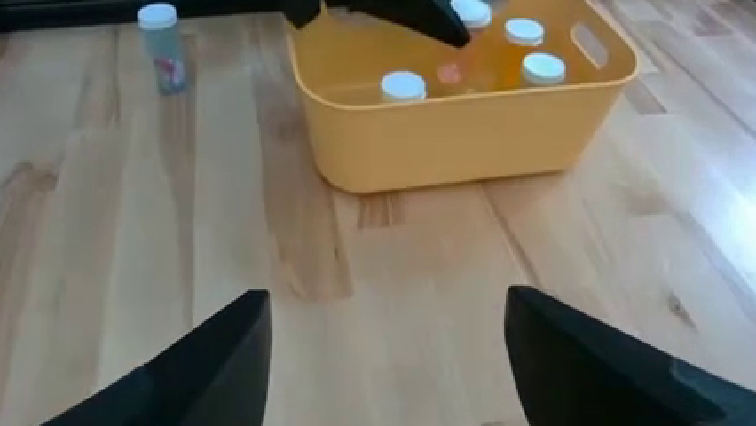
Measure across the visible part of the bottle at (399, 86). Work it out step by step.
Actual size ~ 2.6 cm
Edges: (380, 86), (425, 86)
Size in pixels = 425 - 380 = 45 px
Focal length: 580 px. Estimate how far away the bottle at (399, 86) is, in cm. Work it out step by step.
Distance = focal length * actual size / size in pixels = 580 * 2.6 / 45 = 33.5 cm
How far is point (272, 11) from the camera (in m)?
0.53
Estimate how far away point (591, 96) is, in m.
0.32
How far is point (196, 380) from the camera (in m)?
0.07
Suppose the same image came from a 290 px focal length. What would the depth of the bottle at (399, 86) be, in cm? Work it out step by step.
Distance = focal length * actual size / size in pixels = 290 * 2.6 / 45 = 16.8 cm
